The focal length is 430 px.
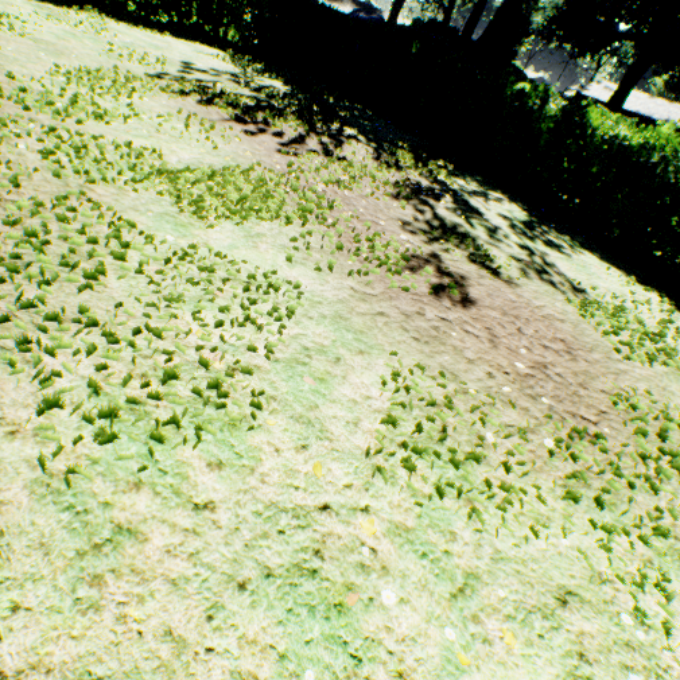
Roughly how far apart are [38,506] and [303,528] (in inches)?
54.6

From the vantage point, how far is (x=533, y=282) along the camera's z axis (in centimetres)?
653

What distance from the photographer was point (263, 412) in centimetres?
308

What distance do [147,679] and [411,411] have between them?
241 centimetres

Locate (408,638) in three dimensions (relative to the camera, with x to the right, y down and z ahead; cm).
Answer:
(35, 153, 234)

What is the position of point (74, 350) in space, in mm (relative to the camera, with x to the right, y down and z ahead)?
(-1764, 65, 2779)

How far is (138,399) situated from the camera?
105 inches

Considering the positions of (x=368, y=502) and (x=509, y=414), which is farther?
(x=509, y=414)

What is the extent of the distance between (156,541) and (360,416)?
5.47ft

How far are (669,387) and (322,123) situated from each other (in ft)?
29.4

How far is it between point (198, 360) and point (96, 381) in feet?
2.43

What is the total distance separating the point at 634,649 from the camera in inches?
108

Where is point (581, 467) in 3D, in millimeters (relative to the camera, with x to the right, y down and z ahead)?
(2043, 1074, 3868)

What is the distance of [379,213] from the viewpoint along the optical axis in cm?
689

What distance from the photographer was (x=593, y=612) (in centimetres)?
286

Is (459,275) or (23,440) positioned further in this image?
(459,275)

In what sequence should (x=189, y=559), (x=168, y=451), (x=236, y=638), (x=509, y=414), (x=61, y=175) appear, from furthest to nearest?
(x=61, y=175)
(x=509, y=414)
(x=168, y=451)
(x=189, y=559)
(x=236, y=638)

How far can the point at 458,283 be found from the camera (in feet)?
18.9

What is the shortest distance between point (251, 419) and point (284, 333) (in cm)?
106

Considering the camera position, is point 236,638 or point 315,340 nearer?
point 236,638

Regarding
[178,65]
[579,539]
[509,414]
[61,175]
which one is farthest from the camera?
[178,65]

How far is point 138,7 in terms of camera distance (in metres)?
13.9

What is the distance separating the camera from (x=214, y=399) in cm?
299
